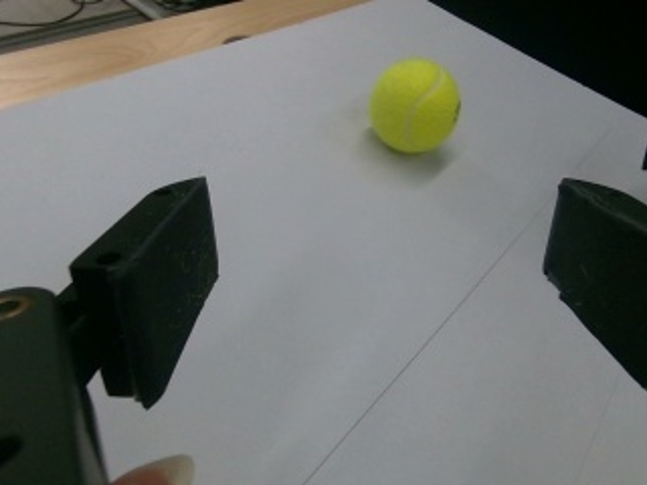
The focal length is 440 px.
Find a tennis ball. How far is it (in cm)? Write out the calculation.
Pixel: (415, 108)
Opposite edges: (415, 59), (415, 152)
Apparent size = 152 − 59 = 93 px
Real size ≈ 6.3 cm
Distance = focal length × real size / apparent size = 440 × 6.3 / 93 = 29.8 cm
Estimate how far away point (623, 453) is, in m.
0.218
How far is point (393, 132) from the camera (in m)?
0.309
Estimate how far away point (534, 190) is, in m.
0.344
